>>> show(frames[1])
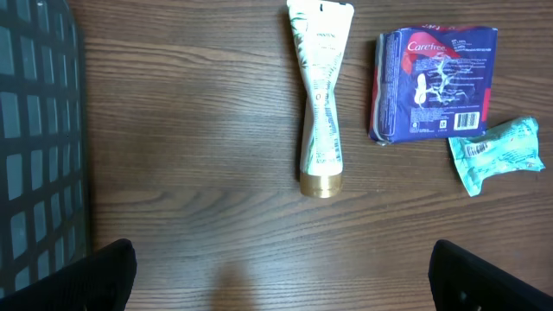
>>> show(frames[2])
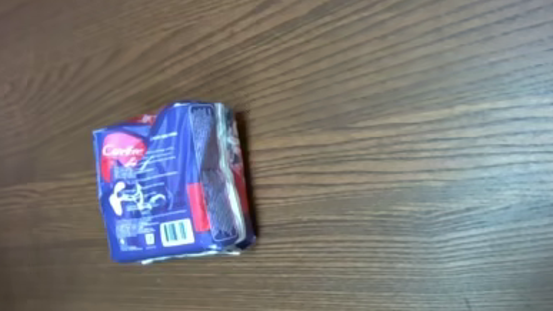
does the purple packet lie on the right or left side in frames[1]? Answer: Right
